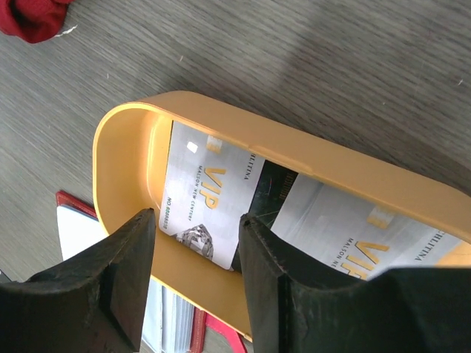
Tell me which way, left or right, the TCP should go for the oval tan tray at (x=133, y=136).
A. right
B. left
B.
how far ahead of the gripper tips is the oval tan tray along its axis
A. 5.4 centimetres
B. 22.0 centimetres
C. 2.7 centimetres
D. 10.9 centimetres
A.
